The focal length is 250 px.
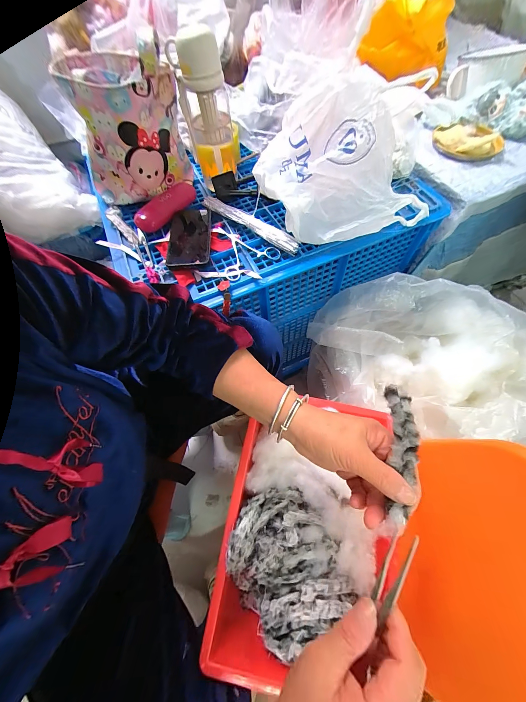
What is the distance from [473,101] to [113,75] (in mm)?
764

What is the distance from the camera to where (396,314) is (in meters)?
0.518

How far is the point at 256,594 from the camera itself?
383 millimetres

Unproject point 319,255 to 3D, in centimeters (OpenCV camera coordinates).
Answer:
(10.6, -17.7, 47.6)

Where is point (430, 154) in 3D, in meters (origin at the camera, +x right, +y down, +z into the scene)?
(0.374, -0.440, 0.571)

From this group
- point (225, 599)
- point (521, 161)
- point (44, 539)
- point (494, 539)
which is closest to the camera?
point (44, 539)

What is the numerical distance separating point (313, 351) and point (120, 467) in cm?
45.2

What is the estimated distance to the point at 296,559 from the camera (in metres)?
0.373

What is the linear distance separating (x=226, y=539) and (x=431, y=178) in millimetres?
793

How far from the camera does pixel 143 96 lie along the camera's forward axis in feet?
1.362

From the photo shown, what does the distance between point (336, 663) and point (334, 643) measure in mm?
10

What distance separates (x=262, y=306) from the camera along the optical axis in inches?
20.72

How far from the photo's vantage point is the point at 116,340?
0.930ft

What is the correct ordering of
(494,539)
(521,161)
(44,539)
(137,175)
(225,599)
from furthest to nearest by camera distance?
(521,161), (137,175), (225,599), (494,539), (44,539)

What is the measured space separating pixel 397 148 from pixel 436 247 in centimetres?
21.9

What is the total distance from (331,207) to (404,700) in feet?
1.918

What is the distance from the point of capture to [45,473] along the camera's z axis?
0.771 ft

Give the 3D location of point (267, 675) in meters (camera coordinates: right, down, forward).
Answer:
(0.005, 0.386, 0.303)

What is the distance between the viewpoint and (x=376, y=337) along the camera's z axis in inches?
20.38

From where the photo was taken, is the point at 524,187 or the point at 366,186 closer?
the point at 366,186

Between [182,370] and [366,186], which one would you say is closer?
[182,370]

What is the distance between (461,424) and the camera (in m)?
0.480

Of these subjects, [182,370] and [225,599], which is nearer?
[182,370]
